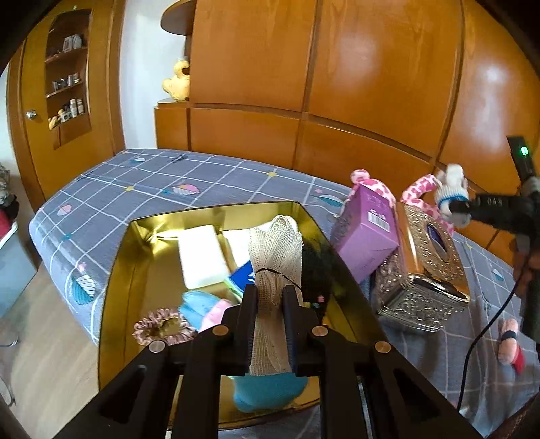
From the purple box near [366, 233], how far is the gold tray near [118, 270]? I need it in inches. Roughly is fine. 12 in.
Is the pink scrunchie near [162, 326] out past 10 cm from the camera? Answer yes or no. Yes.
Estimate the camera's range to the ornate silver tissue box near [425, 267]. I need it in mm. 176 mm.
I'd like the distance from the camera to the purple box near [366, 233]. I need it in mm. 226 mm.
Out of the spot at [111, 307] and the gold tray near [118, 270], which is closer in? The spot at [111, 307].
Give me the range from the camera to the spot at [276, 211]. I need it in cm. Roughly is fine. 34 cm.
